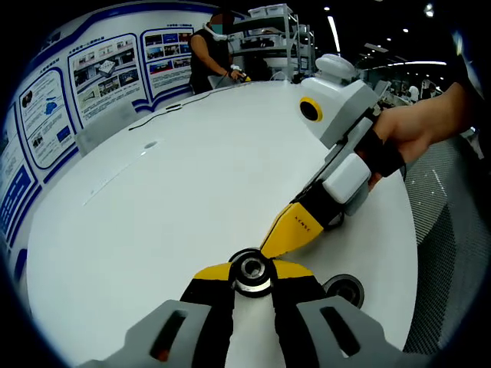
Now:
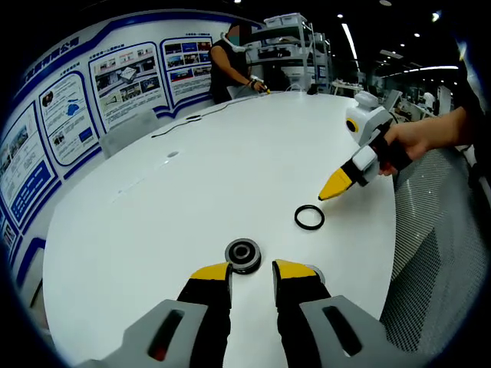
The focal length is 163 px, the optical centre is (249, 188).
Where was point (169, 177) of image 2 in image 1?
[146, 171]
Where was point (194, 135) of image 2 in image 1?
[174, 124]
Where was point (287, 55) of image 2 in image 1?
[270, 45]
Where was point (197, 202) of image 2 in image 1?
[180, 200]
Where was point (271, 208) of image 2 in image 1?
[276, 204]
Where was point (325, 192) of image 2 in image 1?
hidden
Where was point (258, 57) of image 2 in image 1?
[241, 47]
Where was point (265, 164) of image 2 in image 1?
[259, 151]
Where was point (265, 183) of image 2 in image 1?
[263, 173]
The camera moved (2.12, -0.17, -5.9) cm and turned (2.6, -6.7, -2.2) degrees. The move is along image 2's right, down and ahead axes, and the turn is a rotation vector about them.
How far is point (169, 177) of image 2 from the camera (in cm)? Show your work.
Match in image 1: (146, 171)
Lens distortion: too large to triangulate
Depth ≈ 37.3 cm
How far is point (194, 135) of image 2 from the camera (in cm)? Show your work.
Match in image 1: (174, 124)
Lens distortion: too large to triangulate
Depth ≈ 60.4 cm
